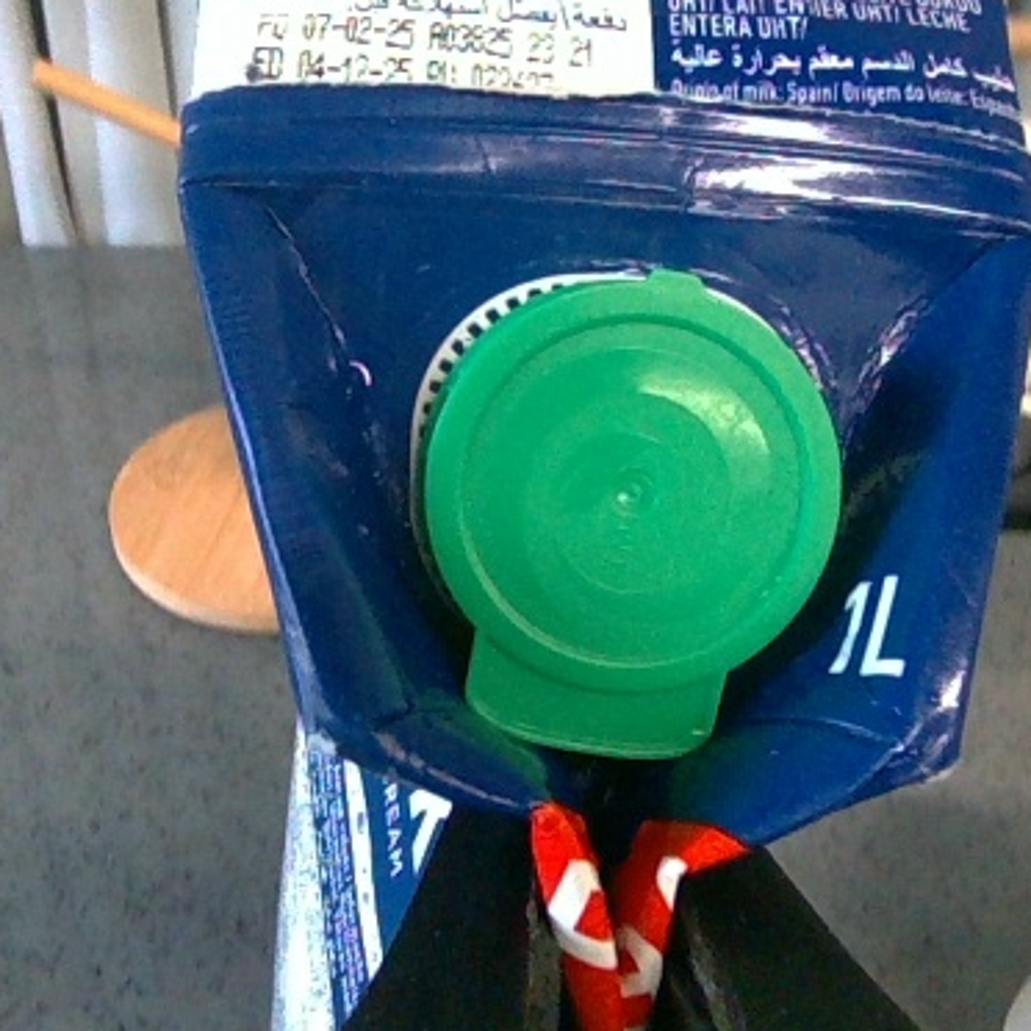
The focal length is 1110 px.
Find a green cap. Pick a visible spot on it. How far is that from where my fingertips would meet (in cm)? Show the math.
Where the fingertips would meet: pixel (549, 700), depth ≈ 10.2 cm
Green cap: pixel (633, 450), depth ≈ 7.7 cm
Ahead = object depth - fingertip depth = 7.7 - 10.2 = -2.5 cm
Right of the fingertips ≈ 0.4 cm
Down from the fingertips ≈ -2.3 cm
Distance = √(ahead² + right² + down²) = √((-2.5)² + 0.4² + (-2.3)²) = 3.4 cm
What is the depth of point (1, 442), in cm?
44.7
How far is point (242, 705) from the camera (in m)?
0.343
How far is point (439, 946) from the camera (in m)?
0.066
